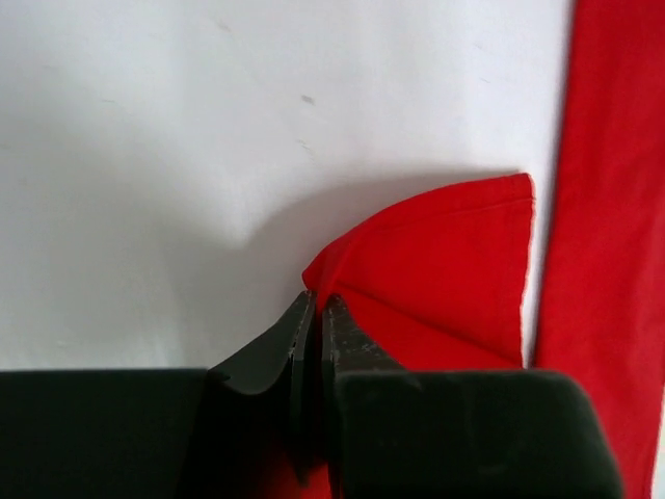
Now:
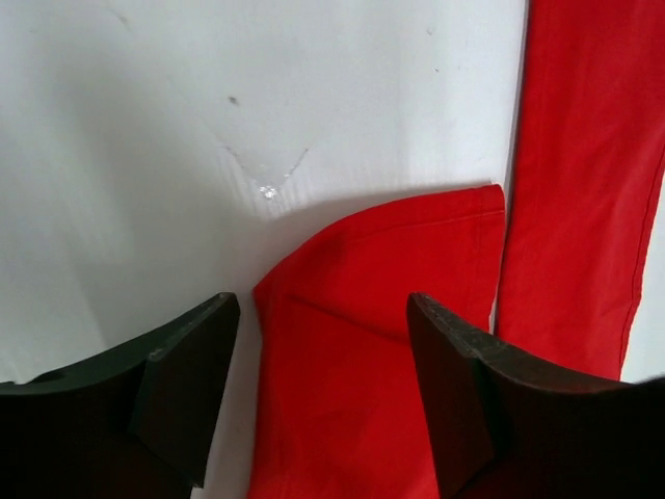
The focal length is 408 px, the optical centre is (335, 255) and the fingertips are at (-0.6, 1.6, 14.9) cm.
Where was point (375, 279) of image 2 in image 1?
[417, 266]
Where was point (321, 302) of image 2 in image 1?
[367, 287]
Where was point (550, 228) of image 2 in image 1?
[589, 234]
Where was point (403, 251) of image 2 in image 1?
[443, 238]
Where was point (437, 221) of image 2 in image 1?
[475, 210]
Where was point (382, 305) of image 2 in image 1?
[424, 292]
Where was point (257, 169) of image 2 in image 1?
[320, 156]
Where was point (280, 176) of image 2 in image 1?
[339, 161]
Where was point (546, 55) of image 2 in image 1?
[587, 71]
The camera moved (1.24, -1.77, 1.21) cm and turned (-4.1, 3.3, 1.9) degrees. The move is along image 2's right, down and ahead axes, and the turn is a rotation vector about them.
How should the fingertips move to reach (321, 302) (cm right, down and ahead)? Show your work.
Match in image 1: (367, 287)
Lens distortion: small
With the camera's turn undone = (367, 287) rotated by (4.1, -3.3, -1.9) degrees = (344, 257)
Parallax in y = 257 - 302 = -45 px
Pixels from centre = 257 - 255 = 2 px
Depth = (focal length * move down - pixels from centre * move ahead) / parallax = (408 * (-1.77) - 2 * 1.21) / (-45) = (-722.16 - 2.42) / (-45) = -724.58 / (-45) = 16.1 cm
Right of the camera = (x - centre x) * depth / focal length = (321 - 335) * 16.1 / 408 = -0.6 cm
Down from the camera = (y - centre y) * depth / focal length = (302 - 255) * 16.1 / 408 = 1.9 cm
Offset = (right, down, depth) - fingertips = (-0.6, 1.9, 16.1) - (-0.6, 1.6, 14.9) = (0.0, 0.3, 1.2) cm
Between the fingers? maybe
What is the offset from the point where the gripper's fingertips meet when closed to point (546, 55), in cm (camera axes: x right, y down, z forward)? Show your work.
Match in image 1: (587, 71)
Lens distortion: small
With the camera's turn undone = (587, 71) rotated by (4.1, -3.3, -1.9) degrees = (557, 33)
Parallax in y = 33 - 55 = -22 px
Pixels from centre = 33 - 255 = -222 px
Depth = (focal length * move down - pixels from centre * move ahead) / parallax = (408 * (-1.77) - (-222) * 1.21) / (-22) = (-722.16 - (-268.62)) / (-22) = -453.54 / (-22) = 20.6 cm
Right of the camera ≈ 10.8 cm
Down from the camera ≈ -10.2 cm
Offset = (right, down, depth) - fingertips = (10.8, -10.2, 20.6) - (-0.6, 1.6, 14.9) = (11.4, -11.8, 5.7) cm
Between the fingers? no
